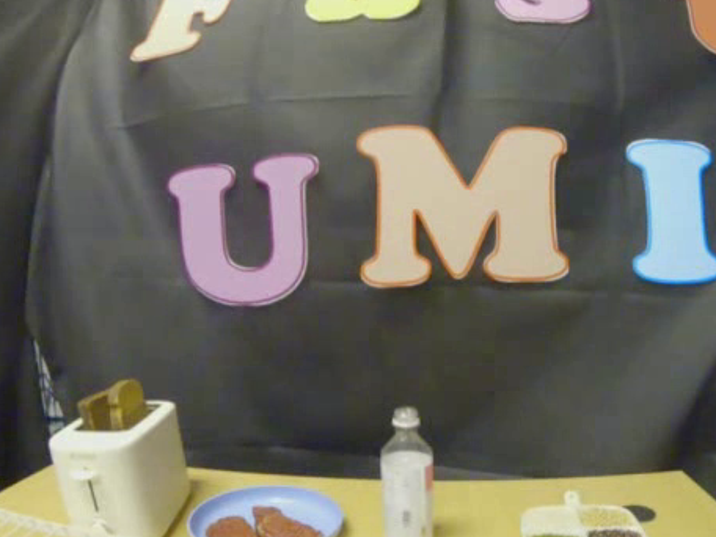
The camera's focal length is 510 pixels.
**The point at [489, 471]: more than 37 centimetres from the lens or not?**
Yes.

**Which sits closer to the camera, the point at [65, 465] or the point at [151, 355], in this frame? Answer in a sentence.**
The point at [65, 465] is closer.

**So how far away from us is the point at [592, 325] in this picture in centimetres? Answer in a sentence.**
The point at [592, 325] sits about 80.5 centimetres away.

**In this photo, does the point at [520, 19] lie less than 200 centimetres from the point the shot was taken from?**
Yes.

